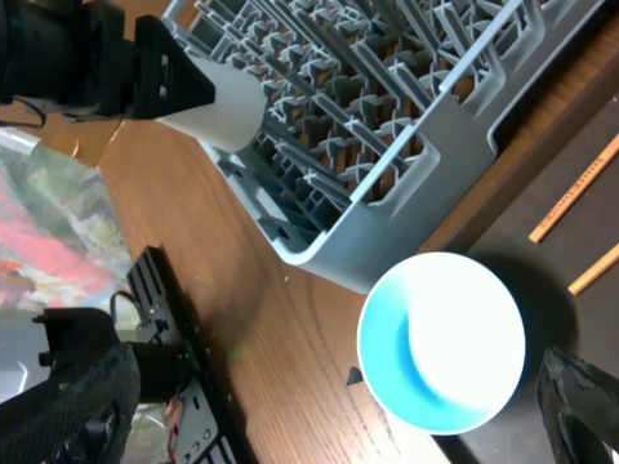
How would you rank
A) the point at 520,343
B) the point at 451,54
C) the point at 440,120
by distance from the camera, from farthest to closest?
the point at 451,54 → the point at 440,120 → the point at 520,343

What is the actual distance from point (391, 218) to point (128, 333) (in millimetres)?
406

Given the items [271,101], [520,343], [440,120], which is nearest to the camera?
[520,343]

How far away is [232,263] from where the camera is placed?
50.9 cm

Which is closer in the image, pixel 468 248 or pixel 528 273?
pixel 528 273

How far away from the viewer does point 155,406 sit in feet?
1.510

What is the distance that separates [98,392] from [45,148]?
98.5 cm

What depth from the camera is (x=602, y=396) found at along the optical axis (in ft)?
0.231

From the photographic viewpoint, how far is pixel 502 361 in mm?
285

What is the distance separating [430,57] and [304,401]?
34.7 cm

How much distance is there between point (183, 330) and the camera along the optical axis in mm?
508

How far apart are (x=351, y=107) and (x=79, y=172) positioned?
768 mm

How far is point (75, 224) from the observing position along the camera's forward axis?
102.4cm

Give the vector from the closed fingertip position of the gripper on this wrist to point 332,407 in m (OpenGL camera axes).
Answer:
(0.015, -0.121, -0.275)

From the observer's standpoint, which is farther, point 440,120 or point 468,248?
point 468,248

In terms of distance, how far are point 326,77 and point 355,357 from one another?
0.304m

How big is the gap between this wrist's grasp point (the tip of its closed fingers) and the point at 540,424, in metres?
0.241

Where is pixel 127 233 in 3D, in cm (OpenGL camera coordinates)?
(-29.6, -0.3, -69.8)

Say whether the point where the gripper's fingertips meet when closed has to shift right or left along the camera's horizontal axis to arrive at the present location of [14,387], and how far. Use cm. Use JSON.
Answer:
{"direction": "left", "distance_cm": 23.5}

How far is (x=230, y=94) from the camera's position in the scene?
1.104ft

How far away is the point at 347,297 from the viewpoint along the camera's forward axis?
39.2 centimetres

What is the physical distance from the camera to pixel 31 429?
66 mm

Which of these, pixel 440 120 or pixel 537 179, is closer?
pixel 440 120

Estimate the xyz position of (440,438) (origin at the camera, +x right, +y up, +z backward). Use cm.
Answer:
(9.6, -15.2, -30.0)

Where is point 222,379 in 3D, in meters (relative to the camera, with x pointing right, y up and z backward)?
(-0.095, -0.162, -0.466)

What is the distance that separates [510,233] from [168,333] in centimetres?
40.0

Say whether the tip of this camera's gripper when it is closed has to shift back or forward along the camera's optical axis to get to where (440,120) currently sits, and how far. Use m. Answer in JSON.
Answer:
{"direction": "forward", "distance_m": 0.186}
